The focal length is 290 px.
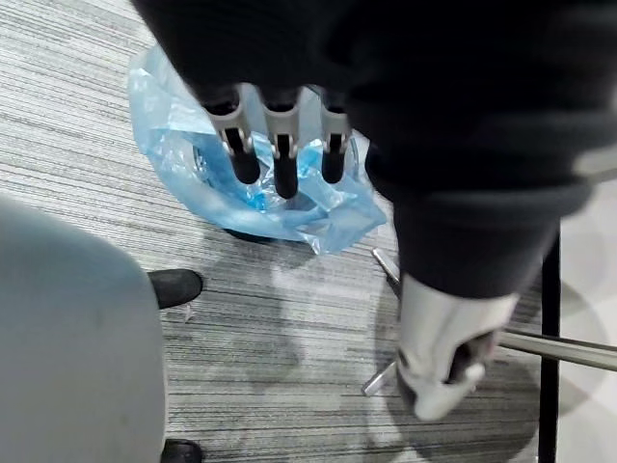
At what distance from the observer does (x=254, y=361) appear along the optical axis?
565 millimetres

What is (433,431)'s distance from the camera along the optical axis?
69.8cm

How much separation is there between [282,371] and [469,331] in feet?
1.883

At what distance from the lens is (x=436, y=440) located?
697 mm

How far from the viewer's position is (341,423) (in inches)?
24.28

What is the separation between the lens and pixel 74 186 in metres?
0.495

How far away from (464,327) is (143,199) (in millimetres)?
586

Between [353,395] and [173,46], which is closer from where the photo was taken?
[173,46]

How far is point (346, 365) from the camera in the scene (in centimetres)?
63.7

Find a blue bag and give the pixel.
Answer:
(193, 168)

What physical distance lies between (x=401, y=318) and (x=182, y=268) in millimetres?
528

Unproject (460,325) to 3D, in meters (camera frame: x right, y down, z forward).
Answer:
(0.034, 0.021, 0.072)

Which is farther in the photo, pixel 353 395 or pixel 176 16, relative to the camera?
pixel 353 395

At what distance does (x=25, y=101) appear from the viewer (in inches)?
19.00

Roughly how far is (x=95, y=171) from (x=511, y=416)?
1126mm

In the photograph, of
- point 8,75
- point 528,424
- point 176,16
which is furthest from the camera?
point 528,424

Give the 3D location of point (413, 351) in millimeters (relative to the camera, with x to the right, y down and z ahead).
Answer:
(27, 32, 84)

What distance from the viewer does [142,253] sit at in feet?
1.694
